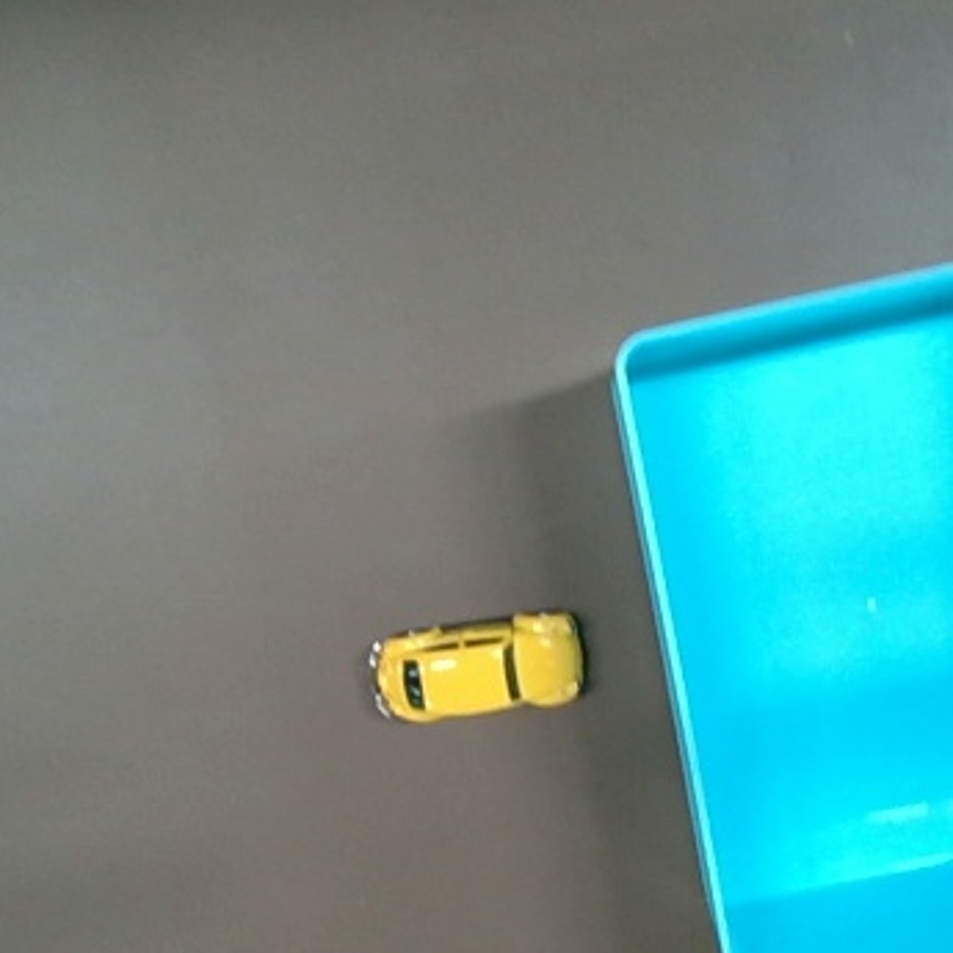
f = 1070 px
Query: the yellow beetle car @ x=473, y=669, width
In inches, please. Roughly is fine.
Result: It measures about 2 inches.
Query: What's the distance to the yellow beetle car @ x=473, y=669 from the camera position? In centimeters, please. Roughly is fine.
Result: 53 centimeters from the camera.
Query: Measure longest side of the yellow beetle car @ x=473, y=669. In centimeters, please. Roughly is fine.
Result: close to 11 centimeters
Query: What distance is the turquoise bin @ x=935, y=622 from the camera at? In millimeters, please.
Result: Close to 553 millimeters.
